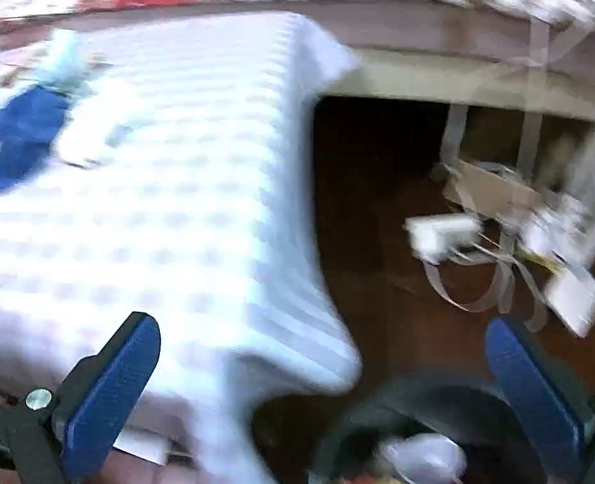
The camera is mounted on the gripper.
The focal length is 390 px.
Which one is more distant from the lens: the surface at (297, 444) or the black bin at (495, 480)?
the surface at (297, 444)
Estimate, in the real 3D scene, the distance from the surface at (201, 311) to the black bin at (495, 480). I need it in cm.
43.2 cm
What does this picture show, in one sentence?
It shows a surface draped with a checked cloth beside a dark area holding white objects and cables, with a dark round container below, seen between two blue gripper pads.
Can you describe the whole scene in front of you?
A table or bed-like surface covered with a pale checked cloth fills the left side, with blue and white fabric-like items lying on it. To the right is a dark brown area with a white boxy object, a tan piece and a tangle of pale cables or straps. A dark round container with some pale items inside sits at the bottom, between my two blue-padded gripper fingers.
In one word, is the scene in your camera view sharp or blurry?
Blurry
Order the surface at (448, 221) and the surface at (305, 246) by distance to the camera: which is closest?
the surface at (305, 246)
